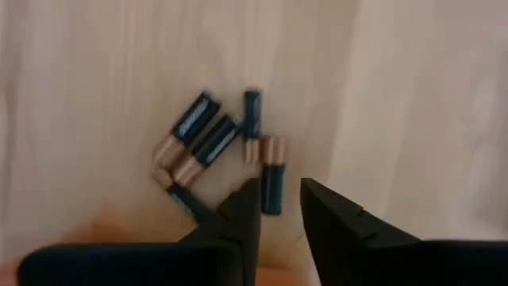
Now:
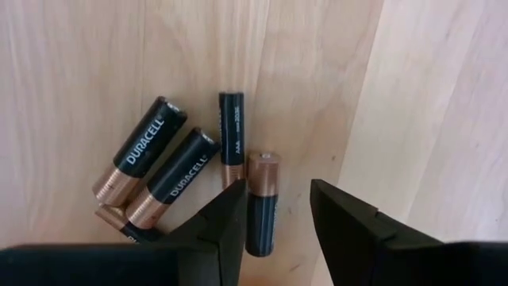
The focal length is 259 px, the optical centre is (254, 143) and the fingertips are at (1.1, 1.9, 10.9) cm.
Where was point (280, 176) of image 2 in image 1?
[288, 150]
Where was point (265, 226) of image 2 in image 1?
[275, 188]
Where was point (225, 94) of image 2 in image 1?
[248, 92]
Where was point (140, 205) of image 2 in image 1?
[185, 168]
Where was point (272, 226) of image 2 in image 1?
[281, 189]
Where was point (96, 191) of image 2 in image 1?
[154, 154]
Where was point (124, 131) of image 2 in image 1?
[177, 113]
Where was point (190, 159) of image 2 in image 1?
[222, 134]
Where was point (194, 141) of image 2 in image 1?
[225, 121]
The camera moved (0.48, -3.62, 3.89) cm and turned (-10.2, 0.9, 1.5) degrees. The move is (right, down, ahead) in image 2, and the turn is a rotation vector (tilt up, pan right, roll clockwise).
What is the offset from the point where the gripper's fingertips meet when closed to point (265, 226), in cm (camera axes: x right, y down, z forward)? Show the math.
In image 1: (275, 188)
Lens distortion: small
With the camera's turn undone = (275, 188) rotated by (10.2, -0.9, -1.5) degrees = (271, 141)
Parallax in y = 141 - 226 = -85 px
Pixels from centre = 141 - 143 = -2 px
Depth = (focal length * move down - pixels from centre * move ahead) / parallax = (259 * (-3.62) - (-2) * 3.89) / (-85) = (-937.58 - (-7.78)) / (-85) = -929.8 / (-85) = 10.9 cm
Right of the camera = (x - centre x) * depth / focal length = (265 - 254) * 10.9 / 259 = 0.5 cm
Down from the camera = (y - centre y) * depth / focal length = (226 - 143) * 10.9 / 259 = 3.5 cm
Offset = (right, down, depth) - fingertips = (0.5, 3.5, 10.9) - (1.1, 1.9, 10.9) = (-0.6, 1.6, 0.0) cm
Is that point where the fingertips would close? maybe
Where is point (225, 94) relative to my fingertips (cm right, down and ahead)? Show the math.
In image 1: (248, 92)
Lens distortion: small
With the camera's turn undone = (248, 92) rotated by (10.2, -0.9, -1.5) degrees = (241, 42)
Parallax in y = 42 - 94 = -52 px
Pixels from centre = 42 - 143 = -101 px
Depth = (focal length * move down - pixels from centre * move ahead) / parallax = (259 * (-3.62) - (-101) * 3.89) / (-52) = (-937.58 - (-392.89)) / (-52) = -544.69 / (-52) = 10.5 cm
Right of the camera = (x - centre x) * depth / focal length = (225 - 254) * 10.5 / 259 = -1.2 cm
Down from the camera = (y - centre y) * depth / focal length = (94 - 143) * 10.5 / 259 = -2.0 cm
Offset = (right, down, depth) - fingertips = (-1.2, -2.0, 10.5) - (1.1, 1.9, 10.9) = (-2.3, -3.9, -0.4) cm
Is that point where the fingertips would close? no
